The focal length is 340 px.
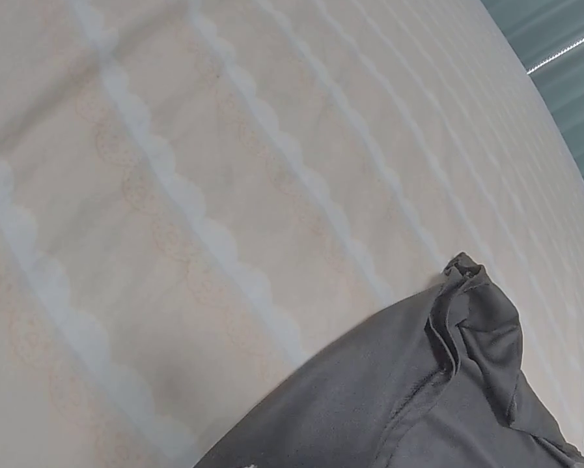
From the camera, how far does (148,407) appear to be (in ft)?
0.442

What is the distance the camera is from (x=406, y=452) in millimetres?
169

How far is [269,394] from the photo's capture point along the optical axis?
0.522 ft

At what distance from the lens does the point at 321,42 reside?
0.989 feet

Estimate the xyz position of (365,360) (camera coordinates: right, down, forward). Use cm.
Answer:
(3.9, 7.1, 18.1)

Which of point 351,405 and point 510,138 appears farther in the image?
point 510,138

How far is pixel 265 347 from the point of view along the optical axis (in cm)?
17.0

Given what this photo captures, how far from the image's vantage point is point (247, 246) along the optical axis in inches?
7.45

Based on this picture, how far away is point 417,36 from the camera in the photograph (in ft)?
1.430

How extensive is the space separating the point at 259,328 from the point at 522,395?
24.3 centimetres

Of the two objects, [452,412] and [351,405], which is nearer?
[351,405]

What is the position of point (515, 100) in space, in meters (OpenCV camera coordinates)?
(0.467, -0.327, 0.637)

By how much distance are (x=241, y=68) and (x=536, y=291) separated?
1.305 feet

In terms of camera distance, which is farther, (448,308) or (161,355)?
(448,308)

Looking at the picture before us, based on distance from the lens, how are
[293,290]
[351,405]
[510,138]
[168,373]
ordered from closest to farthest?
[168,373] → [351,405] → [293,290] → [510,138]

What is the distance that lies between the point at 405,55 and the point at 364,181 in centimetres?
23.6

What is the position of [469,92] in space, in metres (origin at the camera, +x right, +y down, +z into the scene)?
(0.253, -0.230, 0.463)

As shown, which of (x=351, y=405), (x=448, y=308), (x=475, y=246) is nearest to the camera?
(x=351, y=405)

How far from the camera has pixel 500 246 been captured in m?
0.331

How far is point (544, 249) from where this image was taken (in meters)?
0.403

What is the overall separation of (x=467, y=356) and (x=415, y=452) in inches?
3.71

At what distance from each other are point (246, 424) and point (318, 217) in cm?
12.9

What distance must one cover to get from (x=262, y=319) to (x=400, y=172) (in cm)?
17.9
